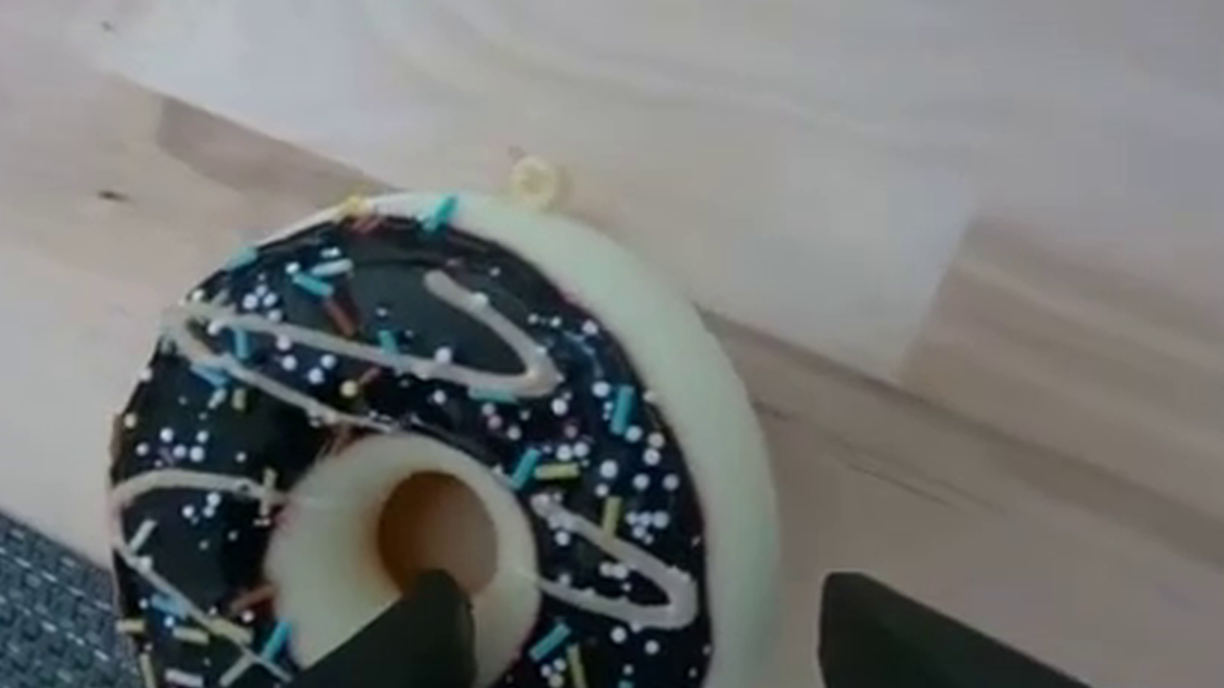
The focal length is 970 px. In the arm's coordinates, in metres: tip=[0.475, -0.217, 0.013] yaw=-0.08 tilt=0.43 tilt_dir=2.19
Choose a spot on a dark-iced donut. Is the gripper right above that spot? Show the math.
Dark-iced donut: pixel (591, 507)
Going straight down, the gripper lands at: (656, 609)
Offset right in the image ≈ -0.006 m
Offset up in the image ≈ 0.013 m
Image right, in the arm's axes = (cos(yaw), sin(yaw)) = (cos(-0.08), sin(-0.08)) = (0.997, -0.080)
Image up, in the arm's axes = (-sin(yaw), cos(yaw)) = (0.080, 0.997)
Move = offset right · image right + offset up · image up = -0.006 · (0.997, -0.080) + 0.013 · (0.080, 0.997) = (-0.005, 0.013) m
New position = tip + move = (0.475, -0.217) + (-0.005, 0.013) = (0.470, -0.204) m
Distance to move = √((-0.005)² + 0.013²) = 0.014 m
Lined up (within 0.02 m)? 0.014 < 0.02, so yes
